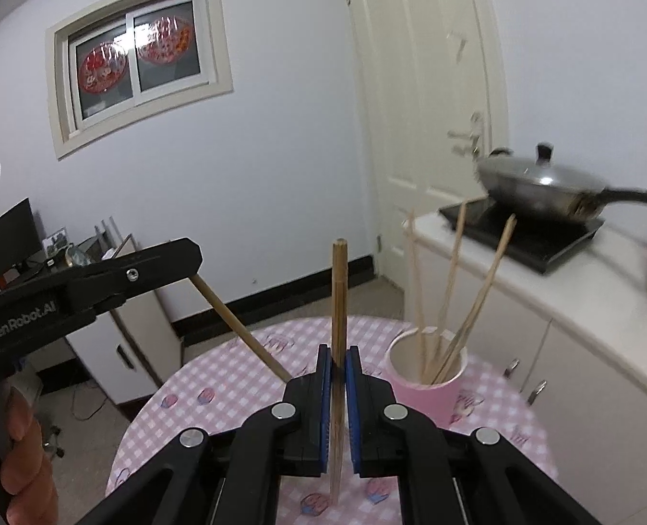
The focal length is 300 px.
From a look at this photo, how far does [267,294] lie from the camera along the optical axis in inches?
70.29

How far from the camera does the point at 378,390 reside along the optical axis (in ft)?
0.297

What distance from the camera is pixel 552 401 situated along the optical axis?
33.6 cm

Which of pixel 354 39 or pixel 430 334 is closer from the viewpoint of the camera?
pixel 430 334

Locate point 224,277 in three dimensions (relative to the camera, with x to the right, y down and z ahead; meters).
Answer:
(-0.576, 0.081, 1.661)

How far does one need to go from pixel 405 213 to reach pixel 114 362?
1.521 metres

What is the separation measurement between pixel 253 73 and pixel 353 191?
90.2 cm

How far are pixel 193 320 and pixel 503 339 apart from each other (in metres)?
1.670

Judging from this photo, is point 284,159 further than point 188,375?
Yes

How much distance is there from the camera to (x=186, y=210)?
144.2 cm

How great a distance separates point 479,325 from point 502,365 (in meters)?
0.089

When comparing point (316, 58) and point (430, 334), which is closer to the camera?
point (430, 334)

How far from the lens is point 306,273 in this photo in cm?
185.3

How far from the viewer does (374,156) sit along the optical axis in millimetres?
1557

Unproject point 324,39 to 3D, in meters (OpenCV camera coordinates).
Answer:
(-0.008, -1.238, 1.299)

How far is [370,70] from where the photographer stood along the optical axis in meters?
1.293

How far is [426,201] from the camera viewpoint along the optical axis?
1285mm

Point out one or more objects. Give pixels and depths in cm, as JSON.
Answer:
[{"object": "low cabinet", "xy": [130, 342], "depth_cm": 94.1}, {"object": "white door", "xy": [433, 112], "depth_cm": 103.1}, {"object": "induction hob", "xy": [529, 237], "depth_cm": 43.9}, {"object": "pink cup", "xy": [425, 376], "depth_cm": 28.7}, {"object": "lidded wok", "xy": [529, 179], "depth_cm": 40.8}, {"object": "white counter", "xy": [553, 294], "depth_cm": 35.1}]
